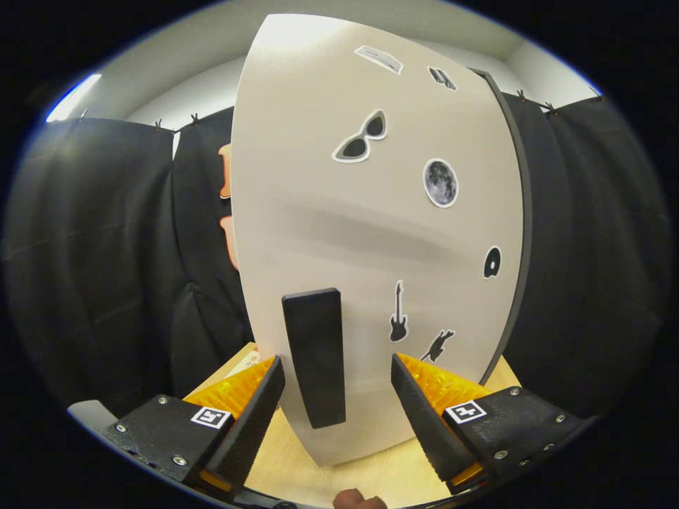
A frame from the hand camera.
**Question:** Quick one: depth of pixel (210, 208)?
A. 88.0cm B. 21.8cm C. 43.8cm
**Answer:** A

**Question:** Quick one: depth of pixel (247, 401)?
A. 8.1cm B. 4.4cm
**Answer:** A

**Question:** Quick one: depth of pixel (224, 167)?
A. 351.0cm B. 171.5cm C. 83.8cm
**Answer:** C

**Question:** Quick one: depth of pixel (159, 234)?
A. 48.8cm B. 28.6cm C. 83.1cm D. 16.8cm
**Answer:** C

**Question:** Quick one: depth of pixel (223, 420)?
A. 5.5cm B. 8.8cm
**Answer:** A

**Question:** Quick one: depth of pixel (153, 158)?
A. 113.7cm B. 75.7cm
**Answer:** B

